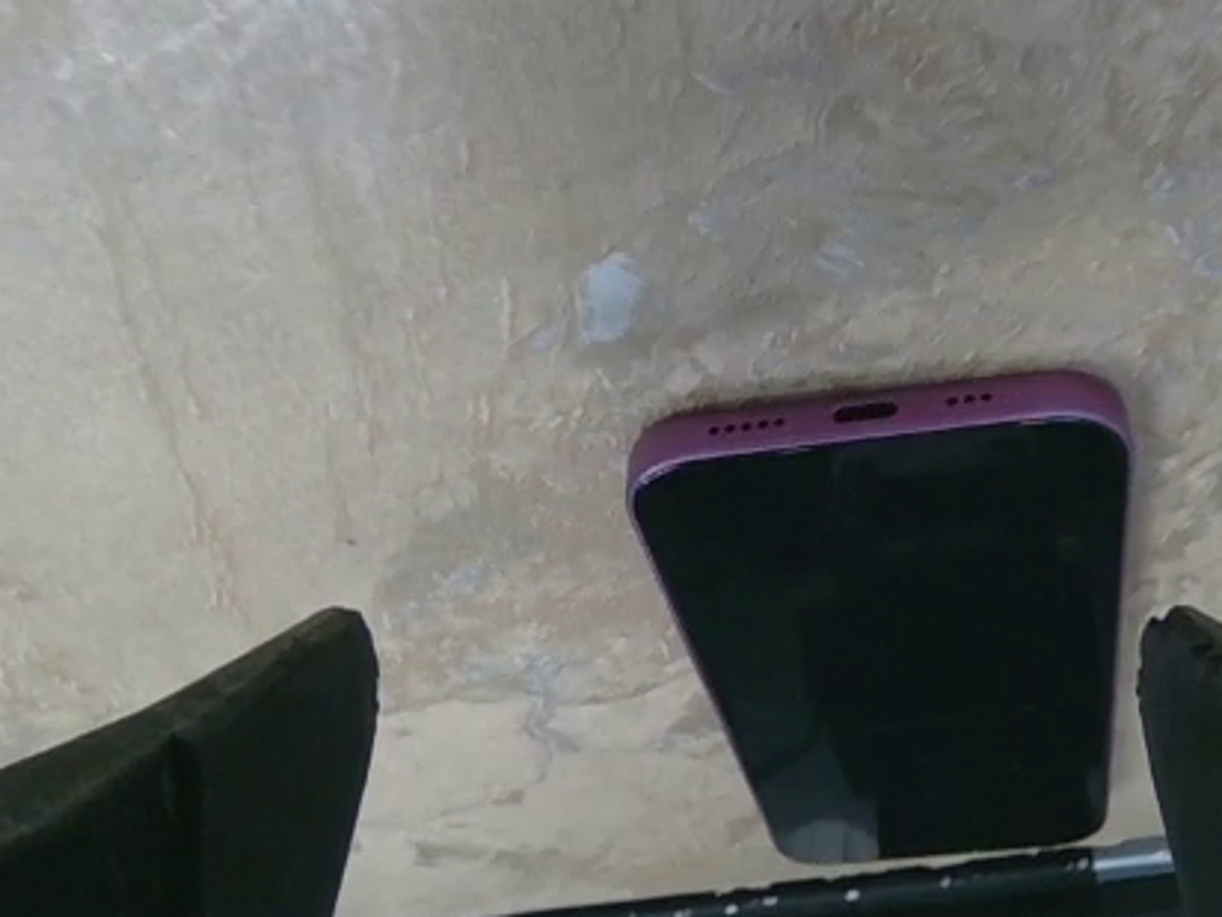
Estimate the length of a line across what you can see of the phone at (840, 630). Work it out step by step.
Physical size ≈ 7.0 cm
Edge pixels: (690, 647), (1120, 599)
Size in pixels = sqrt((1120 - 690)^2 + (647 - 599)^2) = 433 px
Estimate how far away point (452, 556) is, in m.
0.207
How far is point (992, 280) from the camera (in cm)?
15.9
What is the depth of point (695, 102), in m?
0.138
